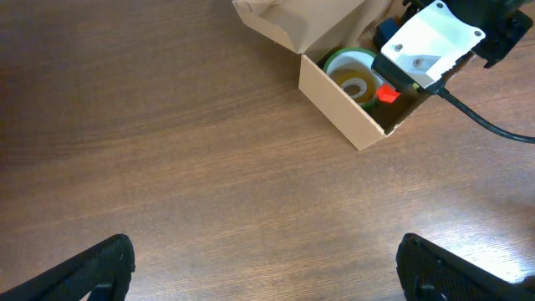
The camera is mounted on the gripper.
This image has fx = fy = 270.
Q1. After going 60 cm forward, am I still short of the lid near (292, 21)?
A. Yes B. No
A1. B. No

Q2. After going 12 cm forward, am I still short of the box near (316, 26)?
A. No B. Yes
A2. B. Yes

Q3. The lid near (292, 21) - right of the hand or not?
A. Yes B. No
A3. A. Yes

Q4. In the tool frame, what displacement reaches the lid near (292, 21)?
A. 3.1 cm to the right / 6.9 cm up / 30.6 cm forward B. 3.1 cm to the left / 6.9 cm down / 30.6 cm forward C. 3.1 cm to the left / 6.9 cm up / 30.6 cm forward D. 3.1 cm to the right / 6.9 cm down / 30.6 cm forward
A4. A. 3.1 cm to the right / 6.9 cm up / 30.6 cm forward

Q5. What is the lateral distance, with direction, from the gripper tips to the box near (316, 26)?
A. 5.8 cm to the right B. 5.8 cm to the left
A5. A. 5.8 cm to the right

